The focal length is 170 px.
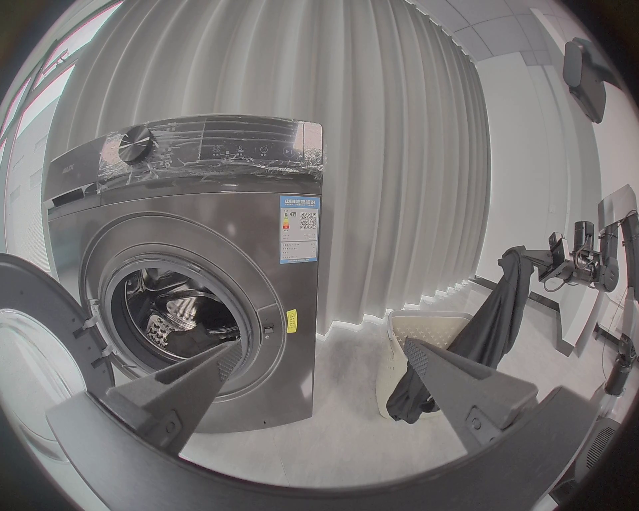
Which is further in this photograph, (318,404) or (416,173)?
(416,173)

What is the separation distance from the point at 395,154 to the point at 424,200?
15.41 inches

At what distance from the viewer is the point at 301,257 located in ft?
0.968

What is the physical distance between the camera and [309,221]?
0.924 ft

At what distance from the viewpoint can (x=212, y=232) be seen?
0.235m

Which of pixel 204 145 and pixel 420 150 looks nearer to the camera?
pixel 204 145

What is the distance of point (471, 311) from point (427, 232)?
823 mm

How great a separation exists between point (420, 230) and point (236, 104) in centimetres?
124.1

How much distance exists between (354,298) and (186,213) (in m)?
0.919

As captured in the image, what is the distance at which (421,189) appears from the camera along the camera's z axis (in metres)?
0.928

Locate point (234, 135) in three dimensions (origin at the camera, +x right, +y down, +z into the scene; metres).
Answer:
(-0.123, -0.172, 0.203)

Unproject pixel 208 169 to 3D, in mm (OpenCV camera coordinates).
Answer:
(-154, -119, 200)

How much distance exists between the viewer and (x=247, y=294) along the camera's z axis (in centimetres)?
28.8

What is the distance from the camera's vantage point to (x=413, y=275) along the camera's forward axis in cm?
117.3

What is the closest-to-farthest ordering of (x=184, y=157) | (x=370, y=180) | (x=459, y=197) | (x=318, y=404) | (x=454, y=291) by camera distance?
(x=184, y=157)
(x=318, y=404)
(x=370, y=180)
(x=459, y=197)
(x=454, y=291)

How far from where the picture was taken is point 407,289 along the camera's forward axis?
1121mm

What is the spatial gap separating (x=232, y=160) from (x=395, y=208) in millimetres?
886

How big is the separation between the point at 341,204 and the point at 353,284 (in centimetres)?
44.4

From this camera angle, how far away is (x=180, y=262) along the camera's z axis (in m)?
0.231

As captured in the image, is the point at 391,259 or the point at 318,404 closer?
the point at 318,404

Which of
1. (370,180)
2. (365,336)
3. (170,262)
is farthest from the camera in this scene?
(365,336)

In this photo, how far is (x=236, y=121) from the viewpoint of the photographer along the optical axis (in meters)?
0.201

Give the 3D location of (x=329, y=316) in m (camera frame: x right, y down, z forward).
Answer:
(0.060, 0.350, 0.948)
